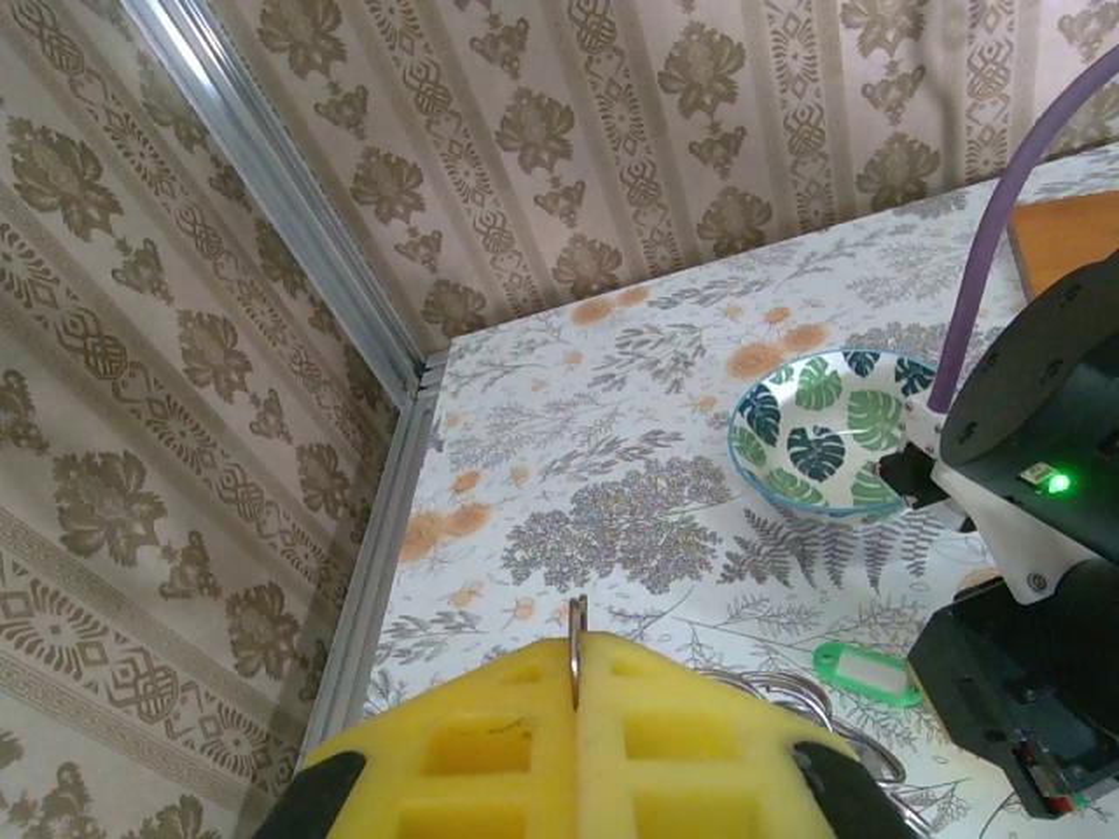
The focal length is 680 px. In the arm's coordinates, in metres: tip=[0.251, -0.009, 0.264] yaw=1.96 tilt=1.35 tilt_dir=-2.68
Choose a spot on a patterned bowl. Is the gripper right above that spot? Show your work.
Patterned bowl: pixel (813, 427)
Going straight down, the gripper lands: below the picture
Offset right in the picture ≈ 0.081 m
Offset up in the picture ≈ 0.272 m
Picture right, in the arm's axes = (cos(yaw), sin(yaw)) = (cos(1.96), sin(1.96)) = (-0.379, 0.925)
Picture up, in the arm's axes = (-sin(yaw), cos(yaw)) = (-0.925, -0.379)
Move = offset right × picture right + offset up × picture up = 0.081 × (-0.379, 0.925) + 0.272 × (-0.925, -0.379) = (-0.282, -0.028) m
New position = tip + move = (0.251, -0.009) + (-0.282, -0.028) = (-0.031, -0.037) m
Length of the move = √((-0.282)² + (-0.028)²) = 0.283 m
Lined up (within 0.02 m)? 0.283 ≥ 0.02, so no
